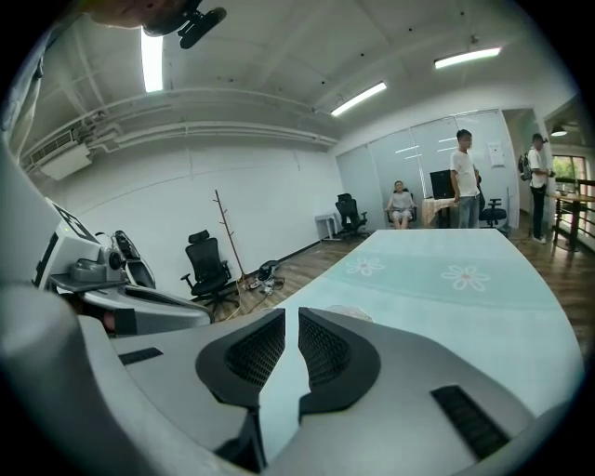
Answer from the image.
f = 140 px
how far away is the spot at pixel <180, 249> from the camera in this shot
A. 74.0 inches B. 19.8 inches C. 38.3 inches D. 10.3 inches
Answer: A
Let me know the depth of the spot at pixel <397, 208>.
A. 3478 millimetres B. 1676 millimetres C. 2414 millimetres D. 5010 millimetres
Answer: C
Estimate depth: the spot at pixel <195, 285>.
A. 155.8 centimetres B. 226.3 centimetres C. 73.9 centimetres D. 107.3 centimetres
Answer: A
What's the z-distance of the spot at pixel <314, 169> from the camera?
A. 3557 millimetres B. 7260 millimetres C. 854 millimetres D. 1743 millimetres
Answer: A
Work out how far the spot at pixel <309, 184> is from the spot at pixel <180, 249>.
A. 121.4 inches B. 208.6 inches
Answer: A
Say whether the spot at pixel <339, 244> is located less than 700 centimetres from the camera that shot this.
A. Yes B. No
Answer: A
